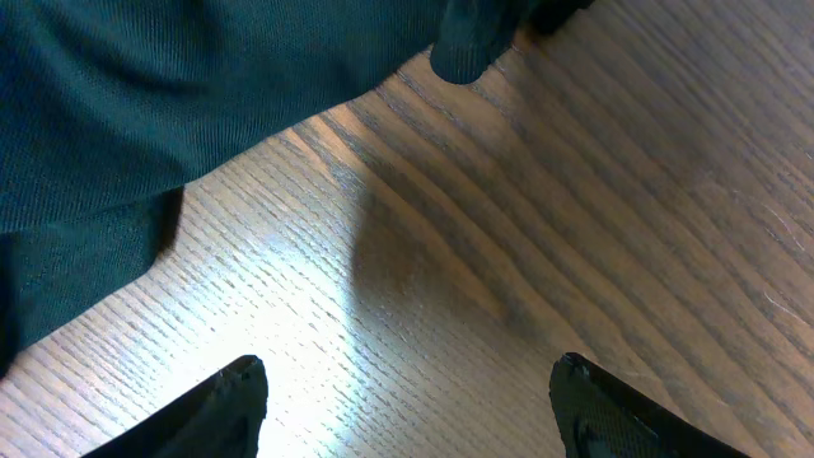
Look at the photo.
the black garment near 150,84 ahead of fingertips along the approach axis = 5.5 cm.
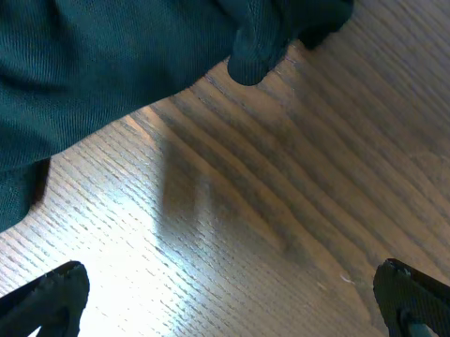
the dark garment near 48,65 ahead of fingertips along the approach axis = 5.8 cm.
